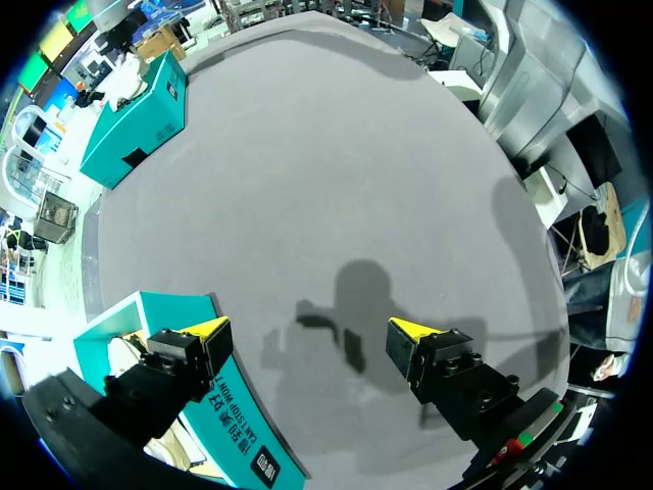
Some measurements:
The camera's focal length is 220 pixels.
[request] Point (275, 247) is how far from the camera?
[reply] Approx. 30cm.
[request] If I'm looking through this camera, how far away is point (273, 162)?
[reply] Approx. 33cm.
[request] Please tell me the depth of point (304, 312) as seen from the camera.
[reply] Approx. 28cm.
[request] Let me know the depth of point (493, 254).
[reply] Approx. 26cm.
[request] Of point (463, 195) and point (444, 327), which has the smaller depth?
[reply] Point (444, 327).
